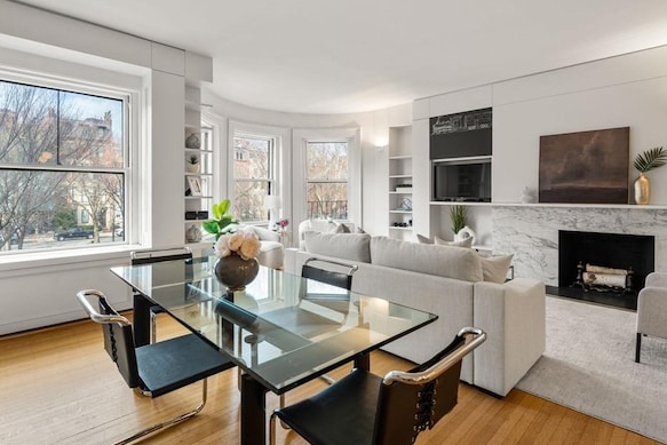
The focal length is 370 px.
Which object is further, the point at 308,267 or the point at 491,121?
the point at 491,121

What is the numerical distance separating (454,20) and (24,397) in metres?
4.25

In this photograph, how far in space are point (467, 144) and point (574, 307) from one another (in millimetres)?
2652

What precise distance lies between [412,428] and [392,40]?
364 cm

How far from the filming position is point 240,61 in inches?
166

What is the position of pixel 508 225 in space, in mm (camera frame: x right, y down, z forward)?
(2441, 47, 5207)

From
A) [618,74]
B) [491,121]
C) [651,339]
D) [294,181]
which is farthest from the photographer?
[294,181]

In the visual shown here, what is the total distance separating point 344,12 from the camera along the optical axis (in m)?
3.12

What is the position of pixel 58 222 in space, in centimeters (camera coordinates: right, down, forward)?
(-267, 0, 346)

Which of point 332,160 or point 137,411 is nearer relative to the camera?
point 137,411

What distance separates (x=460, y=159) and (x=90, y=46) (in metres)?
4.88

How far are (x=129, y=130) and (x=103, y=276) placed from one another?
1.57m

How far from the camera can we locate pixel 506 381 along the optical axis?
2199mm

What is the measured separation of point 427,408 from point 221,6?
10.6ft

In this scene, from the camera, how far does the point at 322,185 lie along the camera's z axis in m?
7.14

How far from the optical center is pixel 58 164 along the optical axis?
3.43 m

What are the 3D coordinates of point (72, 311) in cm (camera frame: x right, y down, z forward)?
(-242, 83, 331)

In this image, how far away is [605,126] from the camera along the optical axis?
14.5 ft

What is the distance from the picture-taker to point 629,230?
4.30 meters

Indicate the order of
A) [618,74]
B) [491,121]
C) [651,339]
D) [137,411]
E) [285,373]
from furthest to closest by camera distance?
[491,121], [618,74], [651,339], [137,411], [285,373]

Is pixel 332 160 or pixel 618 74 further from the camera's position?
pixel 332 160

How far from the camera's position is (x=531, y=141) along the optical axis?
16.3ft

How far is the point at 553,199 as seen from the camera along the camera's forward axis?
4.74m
